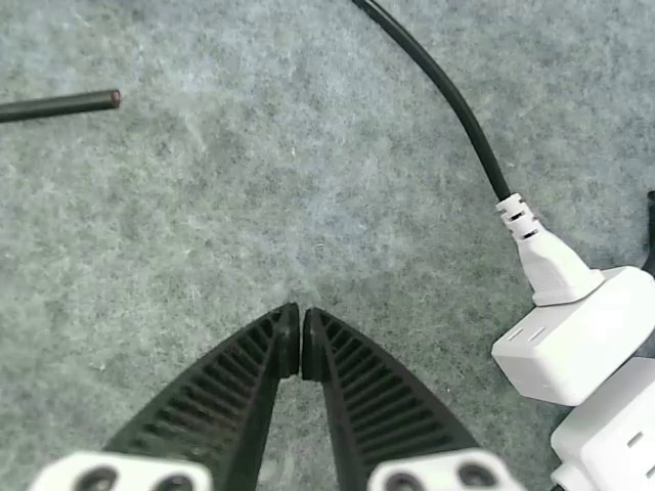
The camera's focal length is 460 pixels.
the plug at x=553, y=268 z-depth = 15.0 cm.
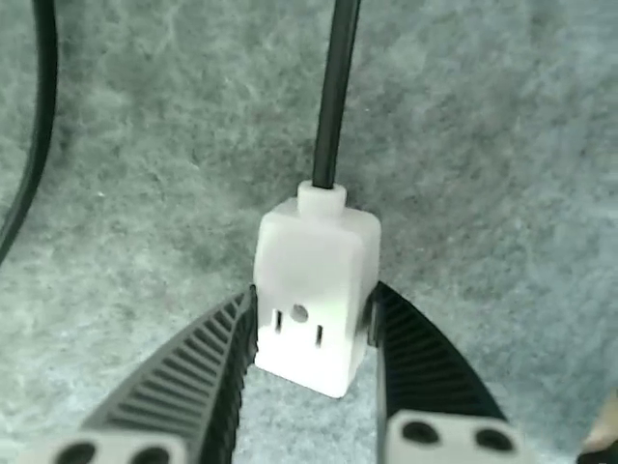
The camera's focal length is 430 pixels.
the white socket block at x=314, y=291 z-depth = 10.9 cm.
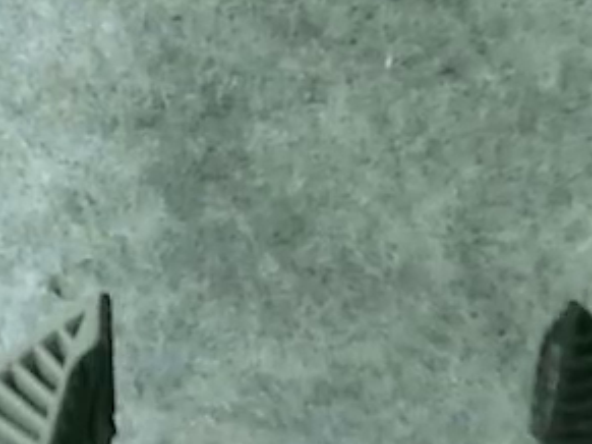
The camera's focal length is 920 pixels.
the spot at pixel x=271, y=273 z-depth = 15.7 cm.
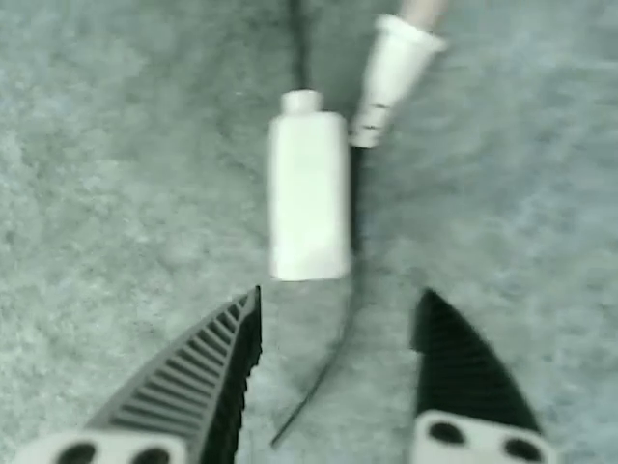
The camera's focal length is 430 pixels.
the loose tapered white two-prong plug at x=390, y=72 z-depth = 13.4 cm.
